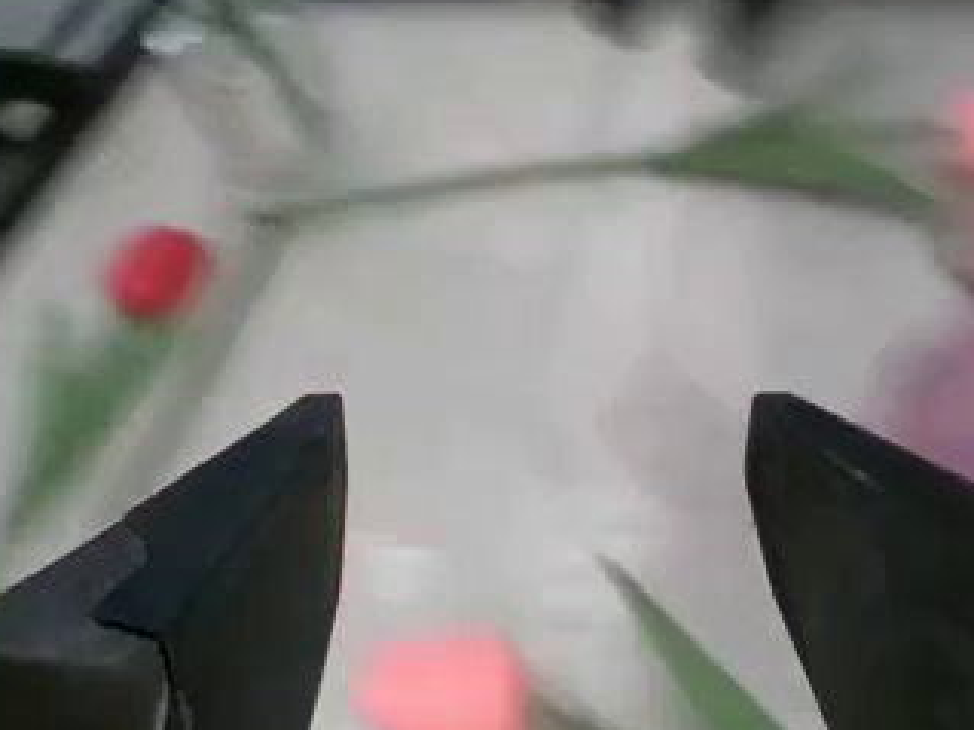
(1) If this photo were flipped horizontally, which side of the red tulip seen at x=157, y=273 would the leaf seen at x=783, y=151 appear on, left or right?
Solution: Left.
(2) Which direction would be a mistaken instruction for sliding from the leaf seen at x=783, y=151 over to the red tulip seen at x=157, y=273 in this image, right or left?
Solution: Right.
